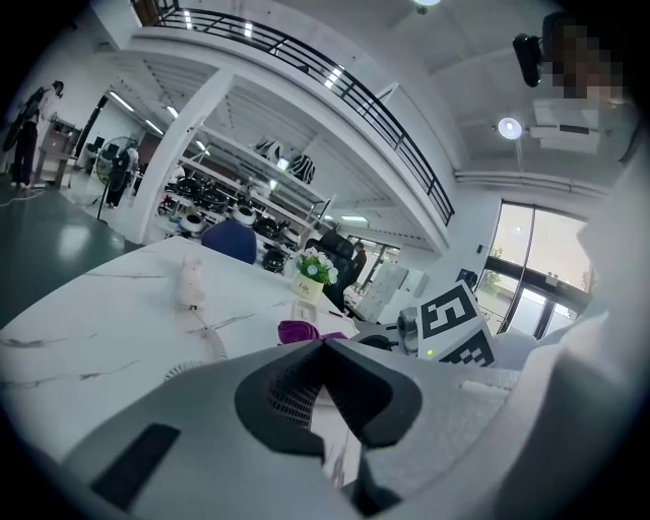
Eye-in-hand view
The cloth at column 303, row 332 is at a depth of 0.7 feet.
From the look of it, the spot at column 365, row 207 is 11.9 feet from the camera.
The depth of the spot at column 428, row 259 is 11.5 feet.
The spot at column 399, row 148 has a depth from the camera of 7.6 feet.
Of the spot at column 371, row 173 and the spot at column 199, row 239, the camera is farther from the spot at column 371, row 173.
